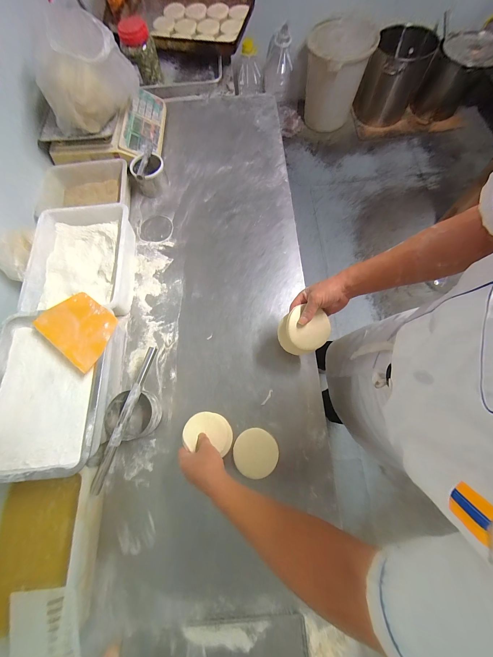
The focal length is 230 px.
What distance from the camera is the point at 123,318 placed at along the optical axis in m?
0.678

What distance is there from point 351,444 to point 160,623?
3.508 feet

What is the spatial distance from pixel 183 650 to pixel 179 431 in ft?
1.248

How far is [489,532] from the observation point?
156mm

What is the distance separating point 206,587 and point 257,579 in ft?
0.346

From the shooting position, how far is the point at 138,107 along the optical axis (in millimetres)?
847

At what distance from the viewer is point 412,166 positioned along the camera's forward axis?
6.569ft

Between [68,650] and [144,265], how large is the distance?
81.0cm

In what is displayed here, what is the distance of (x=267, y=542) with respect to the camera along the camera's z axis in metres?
0.308

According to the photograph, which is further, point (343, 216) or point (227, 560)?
point (343, 216)

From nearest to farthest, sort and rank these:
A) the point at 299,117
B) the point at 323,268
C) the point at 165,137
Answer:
the point at 165,137, the point at 323,268, the point at 299,117

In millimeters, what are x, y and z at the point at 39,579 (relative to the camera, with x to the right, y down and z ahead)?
(-432, 524, 491)

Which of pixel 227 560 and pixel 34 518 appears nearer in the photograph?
pixel 227 560

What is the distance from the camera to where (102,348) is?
20.48 inches

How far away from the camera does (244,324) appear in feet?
2.183

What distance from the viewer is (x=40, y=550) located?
0.520m

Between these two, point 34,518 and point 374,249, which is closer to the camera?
point 34,518

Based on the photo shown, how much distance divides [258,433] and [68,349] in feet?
1.549

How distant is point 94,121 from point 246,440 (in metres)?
1.068

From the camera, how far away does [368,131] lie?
2.028 metres

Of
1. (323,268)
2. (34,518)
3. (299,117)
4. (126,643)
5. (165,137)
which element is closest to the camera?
(126,643)

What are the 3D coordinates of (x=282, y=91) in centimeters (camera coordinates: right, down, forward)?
(27.4, -180.5, 178.7)

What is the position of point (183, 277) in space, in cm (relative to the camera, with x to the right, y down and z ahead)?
(-19.1, -15.4, 71.3)
